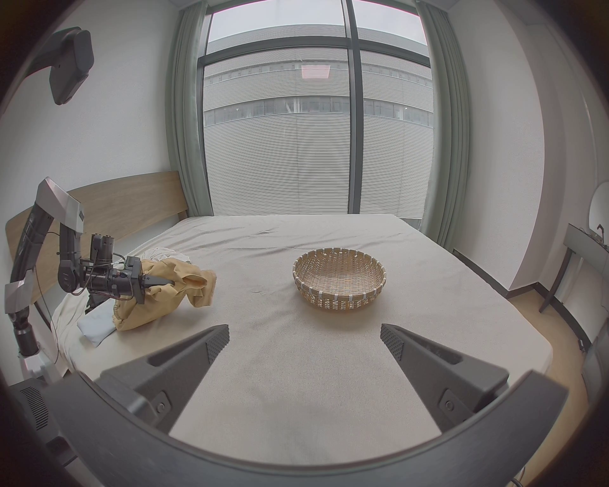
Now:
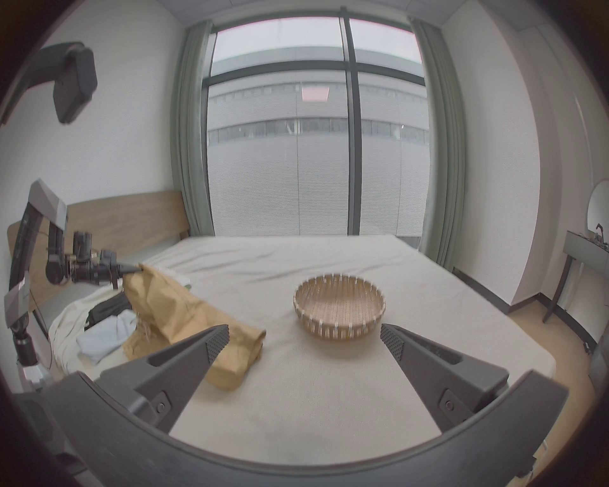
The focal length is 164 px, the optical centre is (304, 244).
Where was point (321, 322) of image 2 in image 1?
[320, 294]
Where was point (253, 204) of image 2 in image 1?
[252, 184]
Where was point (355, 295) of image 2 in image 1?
[355, 268]
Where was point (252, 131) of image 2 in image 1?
[250, 111]
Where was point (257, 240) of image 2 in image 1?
[256, 219]
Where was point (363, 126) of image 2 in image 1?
[365, 106]
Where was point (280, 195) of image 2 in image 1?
[279, 174]
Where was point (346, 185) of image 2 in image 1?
[347, 164]
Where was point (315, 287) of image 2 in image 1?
[315, 260]
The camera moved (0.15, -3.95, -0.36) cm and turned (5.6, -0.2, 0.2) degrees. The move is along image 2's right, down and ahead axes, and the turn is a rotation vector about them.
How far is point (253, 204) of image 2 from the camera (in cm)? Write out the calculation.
Match in image 1: (252, 184)
Lens distortion: small
With the camera's turn undone = (252, 184) rotated by (-5.6, 0.2, -0.2) degrees = (254, 202)
Parallax in y = 202 - 204 = -2 px, too small to triangulate
Depth by eye ≈ 149.0 cm
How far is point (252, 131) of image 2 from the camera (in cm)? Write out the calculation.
Match in image 1: (250, 111)
Lens distortion: too large to triangulate
Depth by eye ≈ 129.8 cm
